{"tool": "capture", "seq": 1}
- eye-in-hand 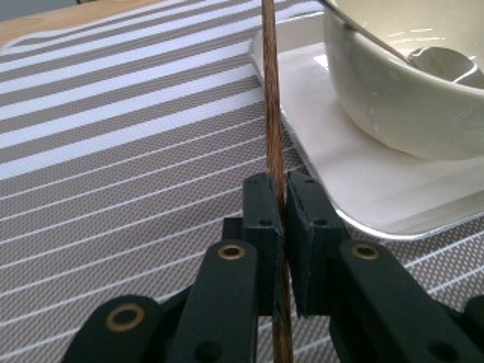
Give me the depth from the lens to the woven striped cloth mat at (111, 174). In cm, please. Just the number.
17.0
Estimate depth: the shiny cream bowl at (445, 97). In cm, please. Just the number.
10.5
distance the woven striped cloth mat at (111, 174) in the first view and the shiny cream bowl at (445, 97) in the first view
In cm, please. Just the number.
15.1
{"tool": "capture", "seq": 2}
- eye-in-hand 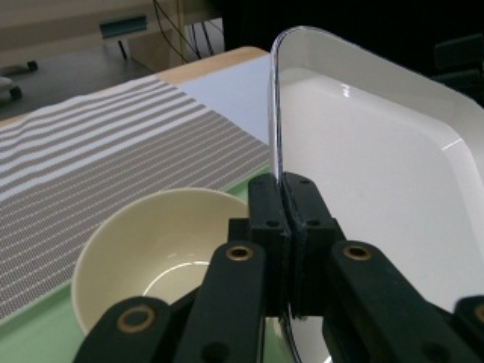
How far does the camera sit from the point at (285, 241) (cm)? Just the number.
7.8
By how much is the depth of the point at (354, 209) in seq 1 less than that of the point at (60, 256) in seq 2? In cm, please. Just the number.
11.6
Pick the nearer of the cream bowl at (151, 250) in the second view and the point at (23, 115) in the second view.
cream bowl at (151, 250) in the second view
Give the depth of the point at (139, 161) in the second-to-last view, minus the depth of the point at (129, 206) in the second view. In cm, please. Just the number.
-4.7
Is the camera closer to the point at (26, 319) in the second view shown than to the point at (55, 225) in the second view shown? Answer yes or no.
Yes
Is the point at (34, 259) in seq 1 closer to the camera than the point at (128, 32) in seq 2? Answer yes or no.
Yes
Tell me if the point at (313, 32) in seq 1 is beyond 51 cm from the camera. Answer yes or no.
No
